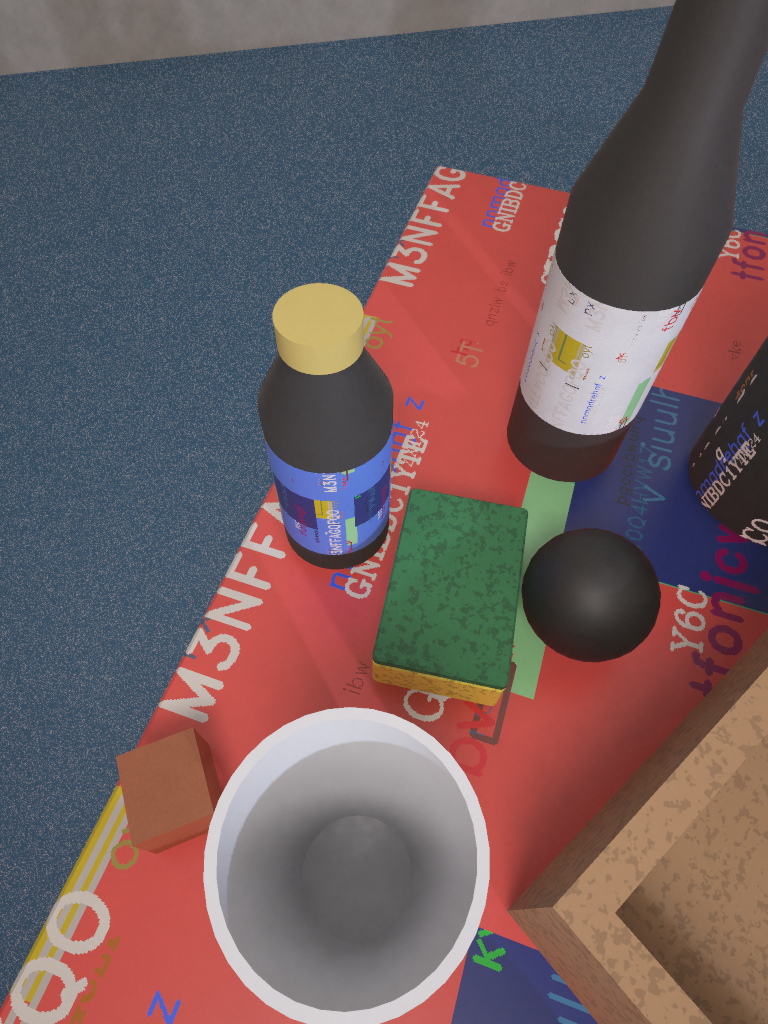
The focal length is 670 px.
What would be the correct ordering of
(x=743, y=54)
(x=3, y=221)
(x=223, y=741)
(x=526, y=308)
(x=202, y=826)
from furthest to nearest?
1. (x=3, y=221)
2. (x=526, y=308)
3. (x=223, y=741)
4. (x=202, y=826)
5. (x=743, y=54)

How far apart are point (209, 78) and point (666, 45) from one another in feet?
6.96

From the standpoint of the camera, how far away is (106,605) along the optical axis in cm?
105.7

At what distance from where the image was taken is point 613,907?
0.18 m

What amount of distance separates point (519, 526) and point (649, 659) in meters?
0.08

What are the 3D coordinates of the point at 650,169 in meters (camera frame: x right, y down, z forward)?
(0.087, -0.112, 0.218)

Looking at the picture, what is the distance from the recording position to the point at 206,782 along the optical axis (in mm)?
242

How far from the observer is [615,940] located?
7.11 inches

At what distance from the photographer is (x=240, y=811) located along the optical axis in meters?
0.17

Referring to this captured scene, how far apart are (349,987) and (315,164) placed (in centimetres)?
183.9

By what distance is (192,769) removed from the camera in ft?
0.80

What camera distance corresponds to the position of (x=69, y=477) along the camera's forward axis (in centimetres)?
118.5

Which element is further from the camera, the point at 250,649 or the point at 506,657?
the point at 250,649

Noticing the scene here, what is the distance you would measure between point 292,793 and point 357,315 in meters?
0.15

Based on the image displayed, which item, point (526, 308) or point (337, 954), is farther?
point (526, 308)

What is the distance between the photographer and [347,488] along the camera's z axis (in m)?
0.26

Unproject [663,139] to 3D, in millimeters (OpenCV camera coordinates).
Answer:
(89, -119, 212)
